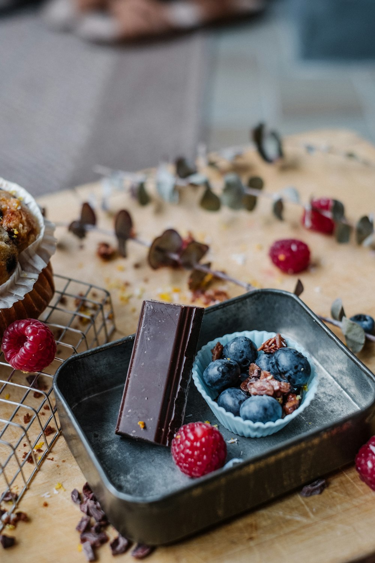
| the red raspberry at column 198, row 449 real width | 2 centimetres. |
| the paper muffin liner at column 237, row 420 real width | 5 centimetres. |
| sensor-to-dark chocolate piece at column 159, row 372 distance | 33 centimetres. |
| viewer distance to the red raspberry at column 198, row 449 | 31 centimetres. |
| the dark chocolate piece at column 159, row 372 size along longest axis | 5 centimetres. |
